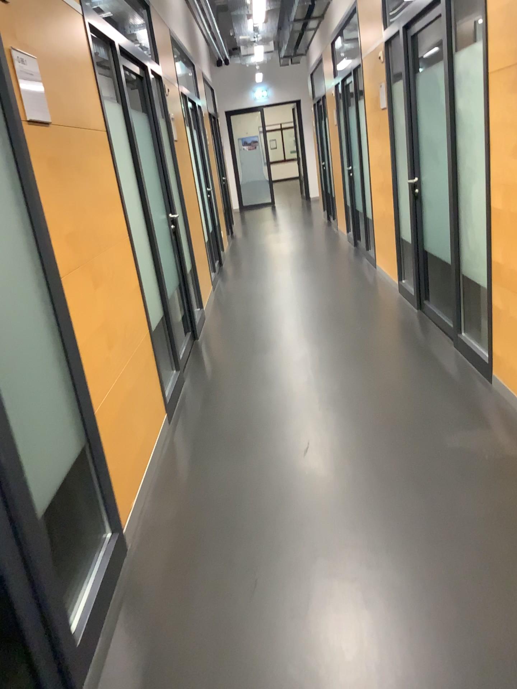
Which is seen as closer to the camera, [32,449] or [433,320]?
[32,449]

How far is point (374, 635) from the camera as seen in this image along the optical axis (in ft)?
5.53

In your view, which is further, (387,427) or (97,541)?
(387,427)

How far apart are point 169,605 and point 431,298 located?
335 cm

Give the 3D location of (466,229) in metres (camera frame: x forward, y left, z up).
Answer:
(3.25, -1.18, 0.61)

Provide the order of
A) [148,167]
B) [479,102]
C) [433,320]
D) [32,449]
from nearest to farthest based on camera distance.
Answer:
[32,449]
[479,102]
[148,167]
[433,320]

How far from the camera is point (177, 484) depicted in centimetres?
262

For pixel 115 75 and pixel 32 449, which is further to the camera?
pixel 115 75

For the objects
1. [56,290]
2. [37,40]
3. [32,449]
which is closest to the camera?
[32,449]

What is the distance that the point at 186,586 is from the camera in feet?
6.52

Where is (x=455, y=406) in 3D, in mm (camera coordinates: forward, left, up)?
(3018, -1042, -366)

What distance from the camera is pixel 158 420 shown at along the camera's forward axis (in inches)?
120

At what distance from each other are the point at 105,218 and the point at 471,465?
6.26 ft

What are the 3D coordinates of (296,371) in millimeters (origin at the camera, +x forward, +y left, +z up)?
(3768, -256, -227)

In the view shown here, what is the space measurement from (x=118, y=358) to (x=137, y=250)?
0.83 meters

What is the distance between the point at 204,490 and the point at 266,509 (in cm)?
34

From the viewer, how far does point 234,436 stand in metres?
3.02

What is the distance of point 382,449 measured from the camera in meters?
2.69

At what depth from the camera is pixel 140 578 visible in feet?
6.74

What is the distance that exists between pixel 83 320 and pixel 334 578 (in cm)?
125

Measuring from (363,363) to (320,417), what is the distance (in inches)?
31.1

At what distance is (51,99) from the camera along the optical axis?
6.56 ft

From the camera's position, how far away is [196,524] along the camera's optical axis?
7.62 feet
